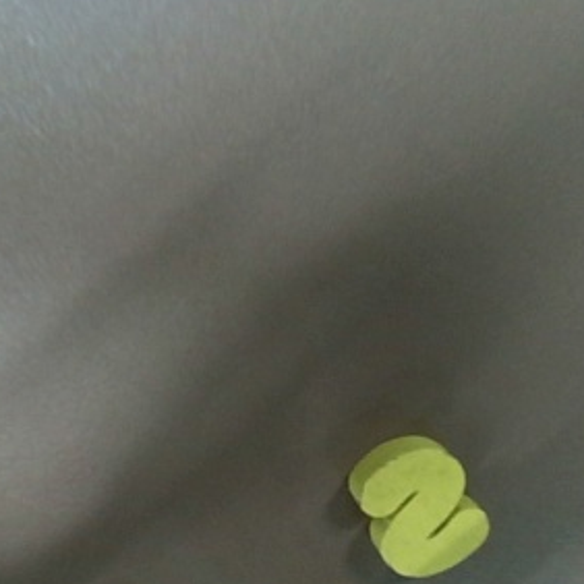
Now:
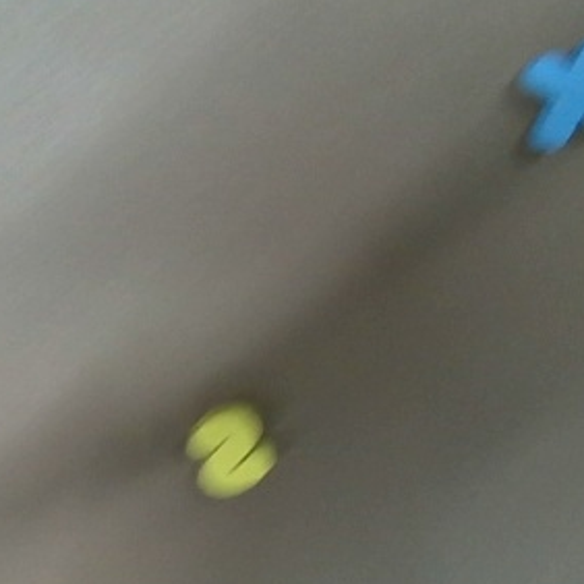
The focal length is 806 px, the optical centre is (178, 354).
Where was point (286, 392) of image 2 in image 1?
[496, 407]
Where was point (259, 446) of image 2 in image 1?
[461, 502]
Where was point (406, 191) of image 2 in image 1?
out of view
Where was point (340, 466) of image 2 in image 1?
out of view
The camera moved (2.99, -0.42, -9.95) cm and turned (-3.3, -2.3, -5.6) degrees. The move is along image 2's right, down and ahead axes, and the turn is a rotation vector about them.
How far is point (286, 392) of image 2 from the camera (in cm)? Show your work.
In image 1: (496, 407)
Lens distortion: small
With the camera's turn undone = (496, 407) rotated by (3.3, 2.3, 5.6) degrees = (528, 394)
Shift in x = 528 − 286 = 242 px
Pixels from centre = 528 − 178 = 350 px
Depth = (focal length × move right − pixels from centre × move ahead) ÷ shift = (806 × 2.99 − 350 × (-9.95)) ÷ 242 = (2409.94 − (-3482.5)) ÷ 242 = 5892.44 ÷ 242 = 24.3 cm
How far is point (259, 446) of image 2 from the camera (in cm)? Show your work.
In image 1: (461, 502)
Lens distortion: small
With the camera's turn undone = (461, 502) rotated by (3.3, 2.3, 5.6) degrees = (481, 485)
Shift in x = 481 − 259 = 222 px
Pixels from centre = 481 − 178 = 303 px
Depth = (focal length × move right − pixels from centre × move ahead) ÷ shift = (806 × 2.99 − 303 × (-9.95)) ÷ 222 = (2409.94 − (-3014.85)) ÷ 222 = 5424.79 ÷ 222 = 24.4 cm
